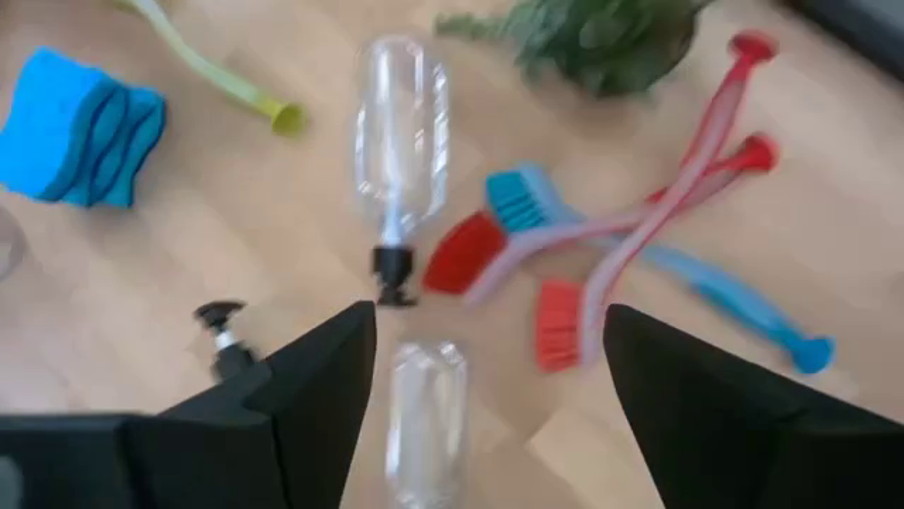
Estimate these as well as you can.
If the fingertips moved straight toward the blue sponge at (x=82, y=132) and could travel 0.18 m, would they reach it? No.
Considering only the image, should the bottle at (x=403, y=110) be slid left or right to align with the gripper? right
